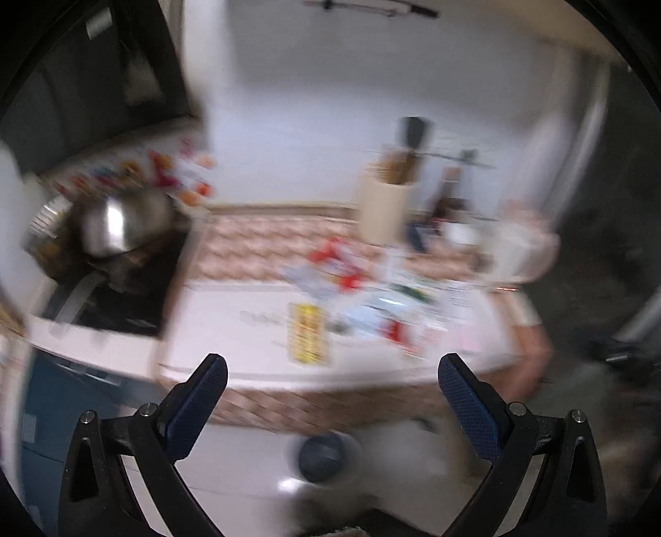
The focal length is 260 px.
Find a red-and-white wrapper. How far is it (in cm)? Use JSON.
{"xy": [339, 264], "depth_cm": 65.8}
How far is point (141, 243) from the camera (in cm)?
45.5
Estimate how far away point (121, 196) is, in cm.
42.3
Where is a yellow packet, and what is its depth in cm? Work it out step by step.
Pixel: (308, 339)
Opposite edges: (287, 334), (326, 334)
Span in the image = 326 - 287 = 39 px
Physical span: about 8.0 cm
Depth = focal length * physical span / span in the image = 260 * 8.0 / 39 = 53.3 cm
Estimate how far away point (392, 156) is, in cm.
55.4
